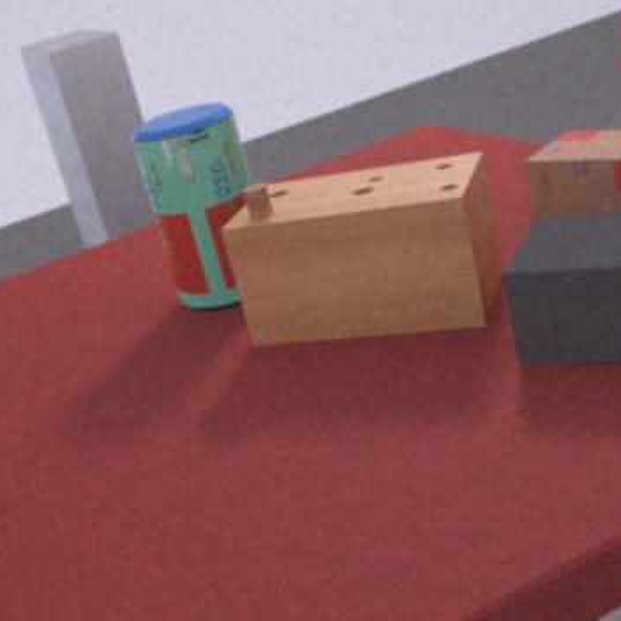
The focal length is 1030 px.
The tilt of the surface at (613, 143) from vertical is 90 degrees.
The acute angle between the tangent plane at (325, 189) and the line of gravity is 90 degrees.
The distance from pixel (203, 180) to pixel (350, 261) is 12cm.
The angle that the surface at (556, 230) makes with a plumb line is 90 degrees.
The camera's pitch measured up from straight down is 68 degrees.
